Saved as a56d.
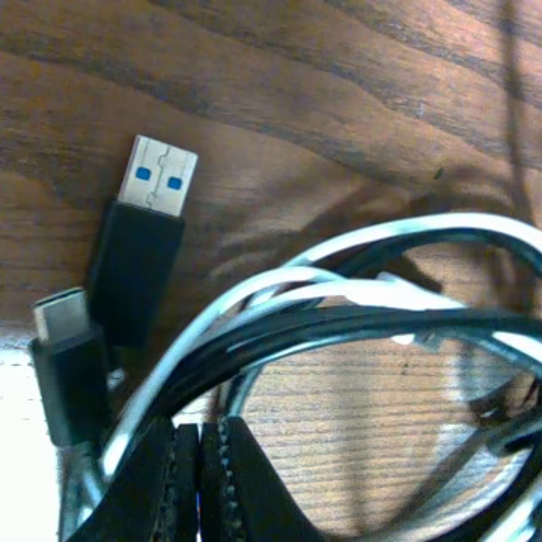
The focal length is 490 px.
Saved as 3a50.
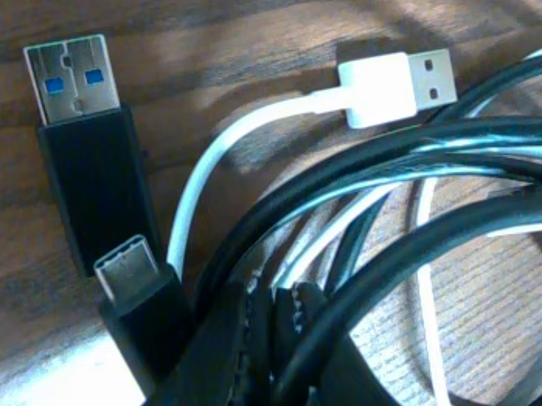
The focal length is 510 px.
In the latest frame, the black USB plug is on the left.
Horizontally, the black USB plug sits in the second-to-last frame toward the left.
